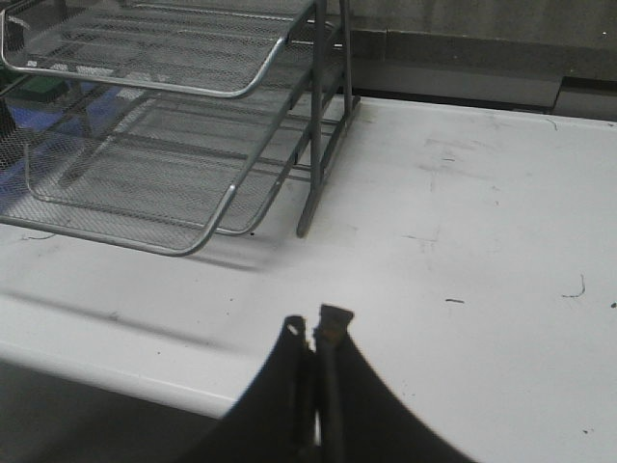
Please tell me the depth of point x=93, y=68 as seen from the camera.
Approximately 15.7 inches
What is the distance between the camera and point x=76, y=108?
Approximately 20.6 inches
Between point x=424, y=444 and point x=95, y=44, what's closest to the camera?
Point x=424, y=444
What distance separates point x=203, y=431 from the camera?
Approximately 13.7 inches
How much distance lies between point x=203, y=431 and point x=95, y=44, point to point?
Approximately 13.6 inches
Need depth of point x=58, y=329 from the camera.
Approximately 15.5 inches
Kindly provide the distance between point x=93, y=68 and point x=58, y=329.
Approximately 8.6 inches
Point x=496, y=186 — depth?
Approximately 20.6 inches
